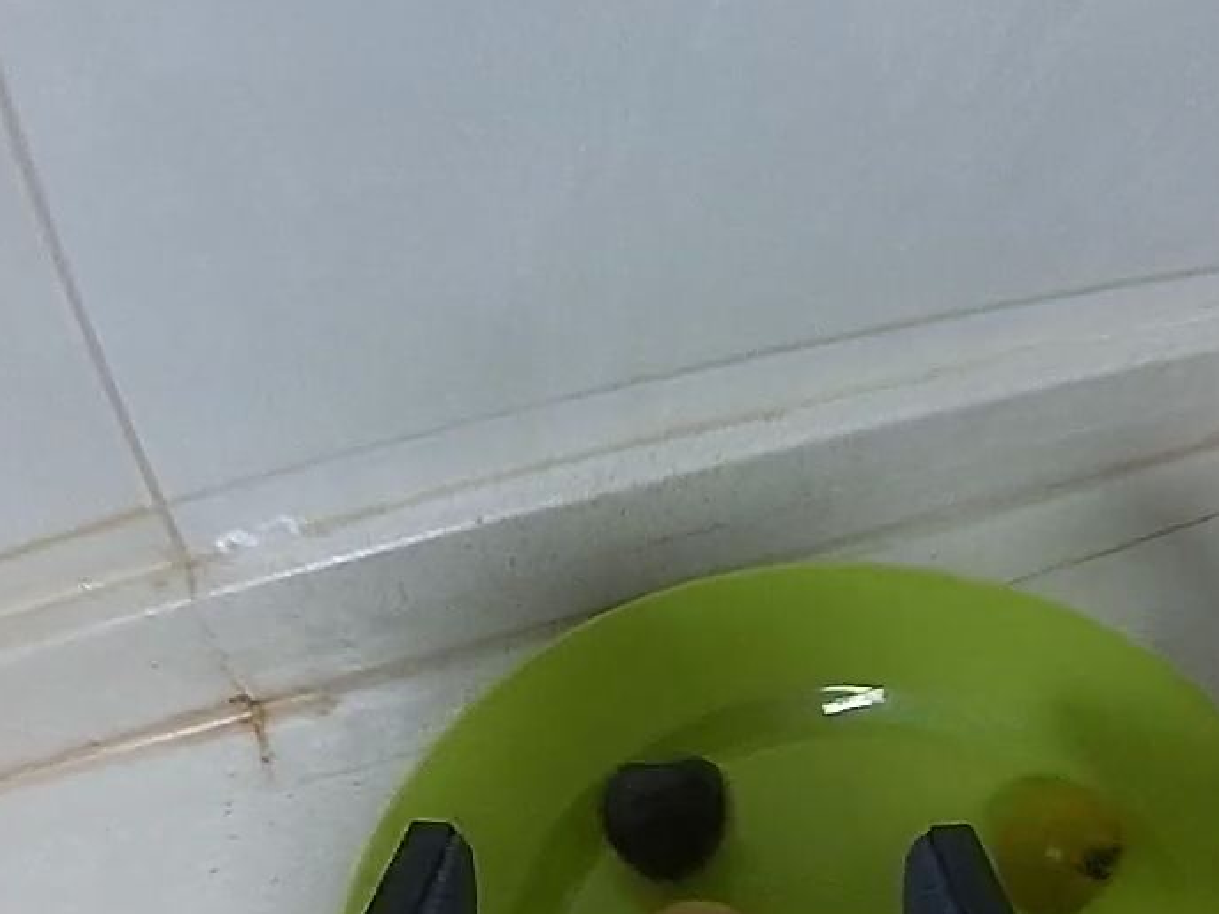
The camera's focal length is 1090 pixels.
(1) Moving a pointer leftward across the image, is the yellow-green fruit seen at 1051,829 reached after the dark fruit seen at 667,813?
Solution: no
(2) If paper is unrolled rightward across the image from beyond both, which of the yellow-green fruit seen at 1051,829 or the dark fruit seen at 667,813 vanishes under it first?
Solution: the dark fruit
